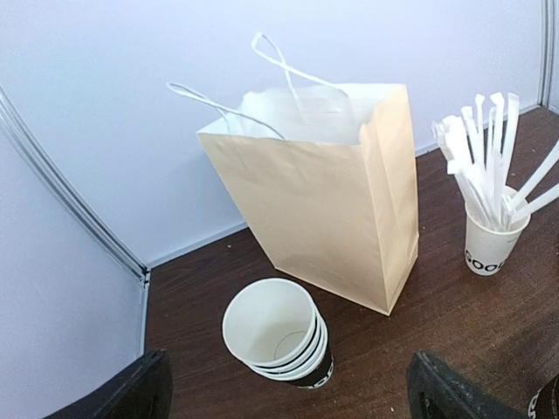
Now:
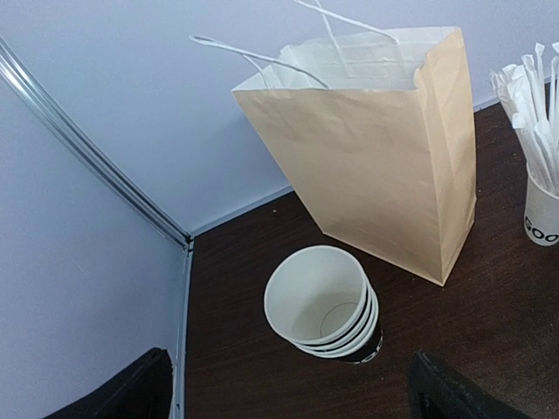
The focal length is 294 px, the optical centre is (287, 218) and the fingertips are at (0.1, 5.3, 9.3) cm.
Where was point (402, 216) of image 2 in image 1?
[348, 253]
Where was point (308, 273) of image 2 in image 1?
[263, 303]
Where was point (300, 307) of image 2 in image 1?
[255, 334]
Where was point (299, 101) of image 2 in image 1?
[258, 148]
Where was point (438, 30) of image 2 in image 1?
[386, 86]
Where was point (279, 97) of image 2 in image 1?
[239, 142]
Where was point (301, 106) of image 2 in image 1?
[260, 152]
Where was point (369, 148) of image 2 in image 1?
[318, 192]
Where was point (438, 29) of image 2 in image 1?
[385, 85]
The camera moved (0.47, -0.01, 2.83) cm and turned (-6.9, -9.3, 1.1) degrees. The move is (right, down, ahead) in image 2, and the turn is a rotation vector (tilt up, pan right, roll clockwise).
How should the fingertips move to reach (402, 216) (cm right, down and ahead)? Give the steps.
Match in image 1: (348, 253)
Lens distortion: small
With the camera's turn undone = (348, 253) rotated by (6.9, 9.3, -1.1) degrees = (400, 216)
Disparity in x = 400 - 402 = -2 px, too small to triangulate
Depth ≈ 27.1 cm
Right of the camera ≈ 11.2 cm
Down from the camera ≈ -0.1 cm
Offset = (right, down, depth) - fingertips = (11.2, -0.1, 27.1) - (0.1, 5.3, 9.3) = (11.1, -5.4, 17.8) cm
Between the fingers? no
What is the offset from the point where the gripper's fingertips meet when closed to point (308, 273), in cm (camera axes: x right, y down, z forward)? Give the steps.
Match in image 1: (263, 303)
Lens distortion: small
With the camera's turn undone = (263, 303) rotated by (6.9, 9.3, -1.1) degrees = (312, 266)
Disparity in y = 266 - 273 = -7 px, too small to triangulate
Depth ≈ 27.4 cm
Right of the camera = (x - centre x) · depth / focal length = (308 - 287) · 27.4 / 294 = 2.0 cm
Down from the camera = (y - centre y) · depth / focal length = (273 - 218) · 27.4 / 294 = 5.1 cm
Offset = (right, down, depth) - fingertips = (2.0, 5.1, 27.4) - (0.1, 5.3, 9.3) = (1.9, -0.2, 18.1) cm
Between the fingers? no
